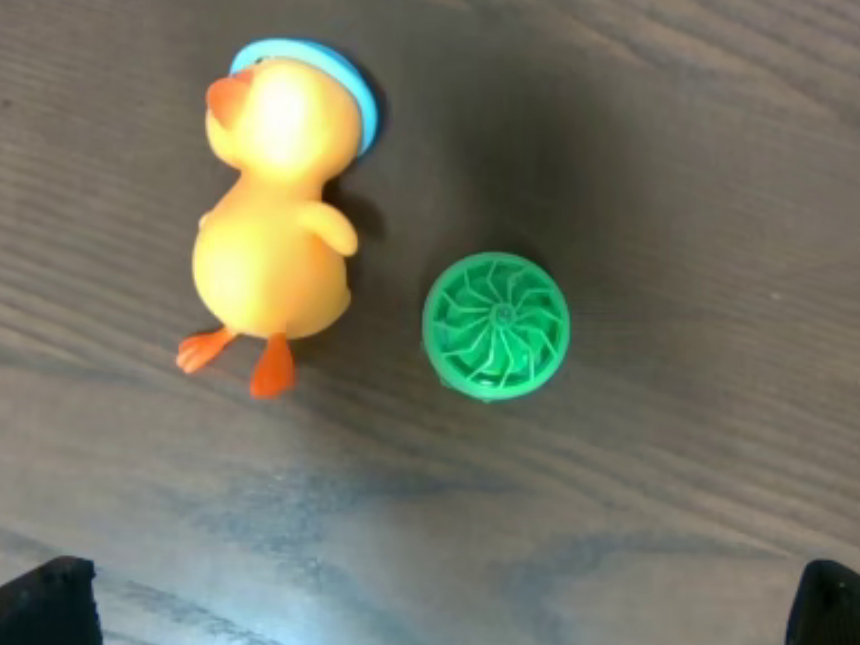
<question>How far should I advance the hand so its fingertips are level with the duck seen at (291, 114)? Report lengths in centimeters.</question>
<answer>17.4</answer>
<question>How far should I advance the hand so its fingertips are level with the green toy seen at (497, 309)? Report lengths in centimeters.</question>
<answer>15.8</answer>
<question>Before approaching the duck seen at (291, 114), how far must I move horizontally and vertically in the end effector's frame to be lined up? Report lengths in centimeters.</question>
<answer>4.6 to the left, 3.5 up</answer>
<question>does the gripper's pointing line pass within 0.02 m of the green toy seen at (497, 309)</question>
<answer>no</answer>
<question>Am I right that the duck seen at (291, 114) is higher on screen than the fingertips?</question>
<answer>yes</answer>
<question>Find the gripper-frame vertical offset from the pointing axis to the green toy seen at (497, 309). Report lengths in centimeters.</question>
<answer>2.7 down</answer>
